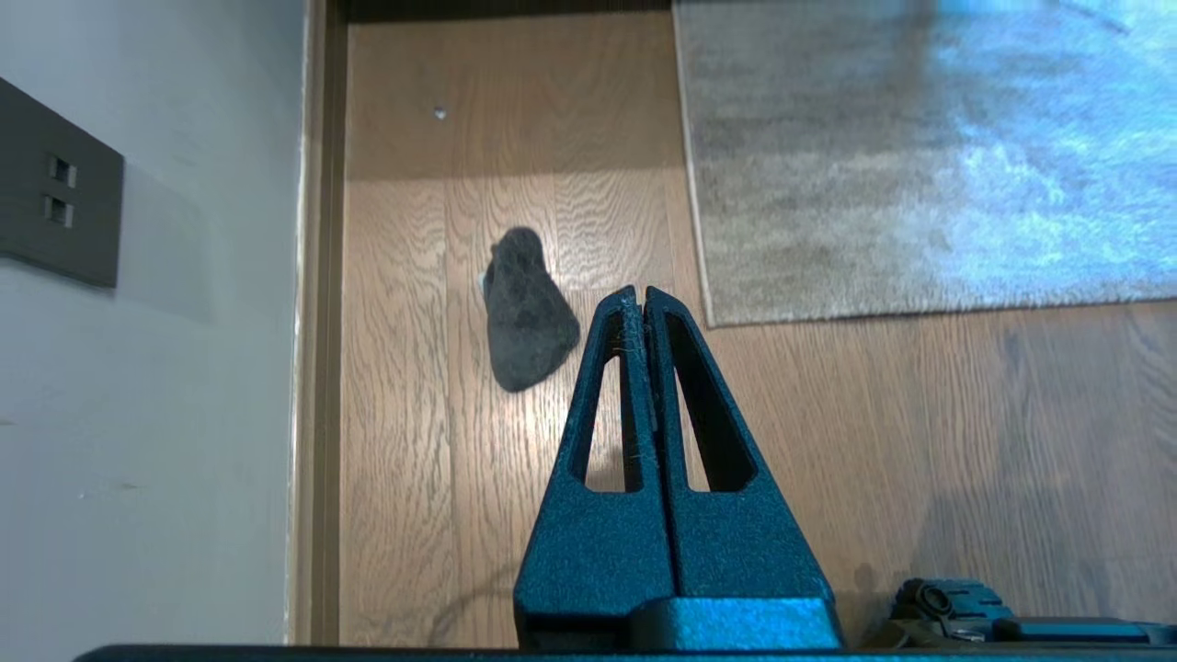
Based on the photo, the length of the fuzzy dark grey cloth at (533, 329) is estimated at 17 cm.
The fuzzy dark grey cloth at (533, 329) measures 9 cm across.
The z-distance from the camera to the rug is 69 cm.
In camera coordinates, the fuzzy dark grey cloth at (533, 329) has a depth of 62 cm.
